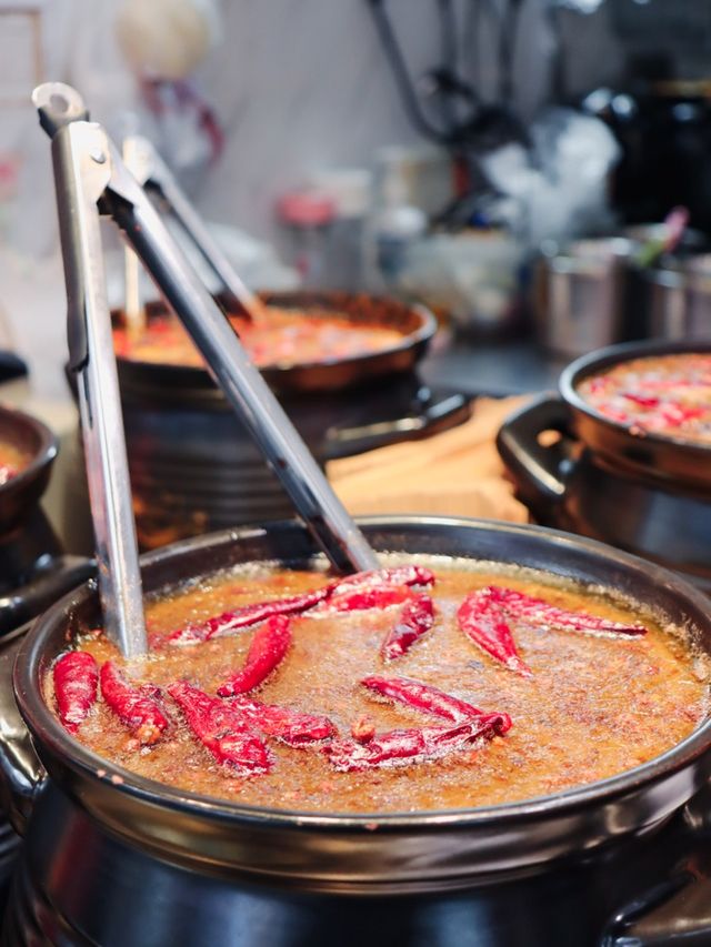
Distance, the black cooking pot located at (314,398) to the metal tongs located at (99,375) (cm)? 38.8 cm.
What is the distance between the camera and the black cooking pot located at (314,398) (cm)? 122.3 cm.
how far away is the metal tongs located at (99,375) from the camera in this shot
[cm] 84.6 cm.
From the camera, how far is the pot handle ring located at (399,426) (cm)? 126.9 cm.
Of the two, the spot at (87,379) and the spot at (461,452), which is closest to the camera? The spot at (87,379).
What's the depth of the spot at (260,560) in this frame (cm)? 92.4 cm.
